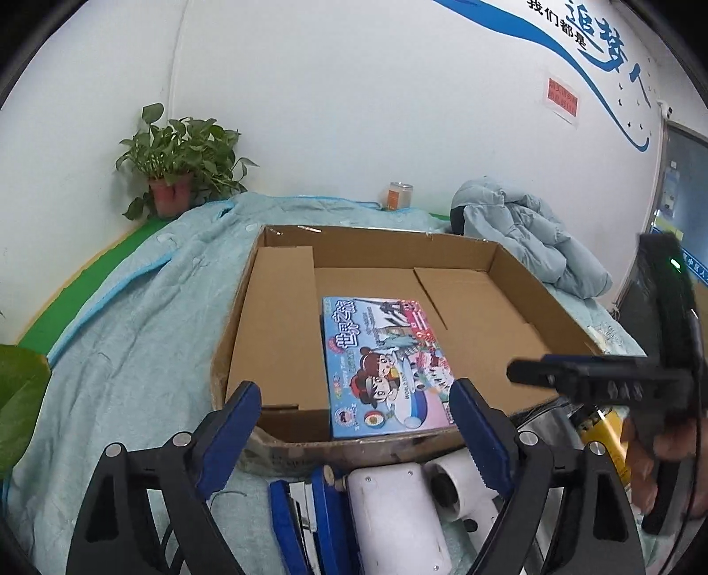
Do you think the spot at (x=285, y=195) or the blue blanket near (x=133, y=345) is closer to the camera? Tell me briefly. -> The blue blanket near (x=133, y=345) is closer.
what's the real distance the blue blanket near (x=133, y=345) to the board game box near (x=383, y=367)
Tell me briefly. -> approx 30.7 cm
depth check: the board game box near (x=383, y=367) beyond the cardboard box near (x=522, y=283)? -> no
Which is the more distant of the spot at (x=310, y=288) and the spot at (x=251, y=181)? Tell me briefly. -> The spot at (x=251, y=181), by depth.
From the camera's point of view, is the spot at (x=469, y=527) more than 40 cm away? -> no
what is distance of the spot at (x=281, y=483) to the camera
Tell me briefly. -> About 16.9 cm.
